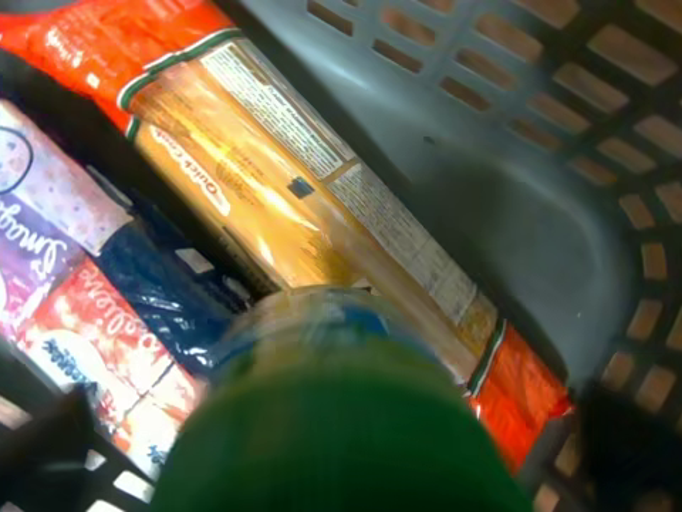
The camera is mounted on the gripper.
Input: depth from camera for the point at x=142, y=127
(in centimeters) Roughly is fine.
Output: Roughly 20 cm
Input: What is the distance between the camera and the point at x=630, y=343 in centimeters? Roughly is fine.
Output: Roughly 22 cm
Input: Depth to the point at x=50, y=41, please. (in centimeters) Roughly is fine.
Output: Roughly 19 cm
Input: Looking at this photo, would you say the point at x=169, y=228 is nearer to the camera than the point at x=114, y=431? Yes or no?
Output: No
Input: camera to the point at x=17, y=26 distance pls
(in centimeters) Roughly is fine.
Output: Roughly 19 cm
